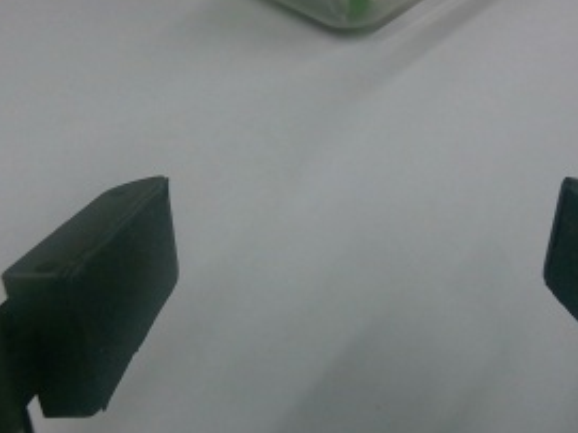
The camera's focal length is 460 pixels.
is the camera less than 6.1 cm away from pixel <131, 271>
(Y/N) N.
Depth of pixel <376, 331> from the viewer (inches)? 5.5 in.
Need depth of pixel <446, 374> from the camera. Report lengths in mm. 128 mm.
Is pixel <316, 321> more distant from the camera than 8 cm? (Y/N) Y.
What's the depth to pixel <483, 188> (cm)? 16.3 cm.
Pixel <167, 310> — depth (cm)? 15.9 cm.
